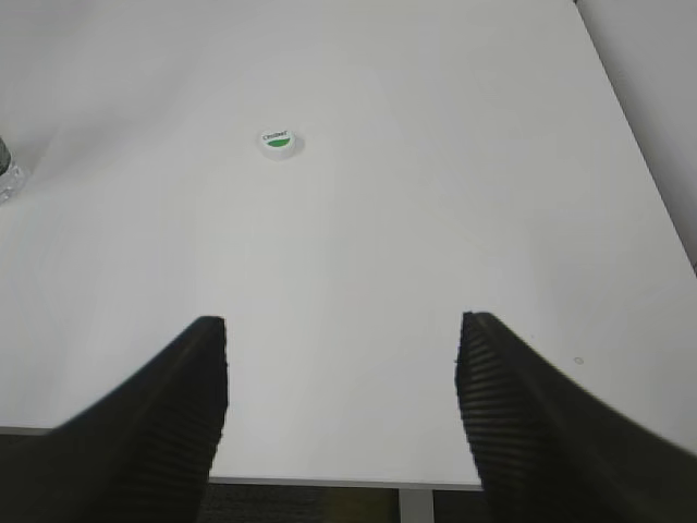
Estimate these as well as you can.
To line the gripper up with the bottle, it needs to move two hundred sixty-one millimetres left.
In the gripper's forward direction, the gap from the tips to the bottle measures three hundred twenty-three millimetres.
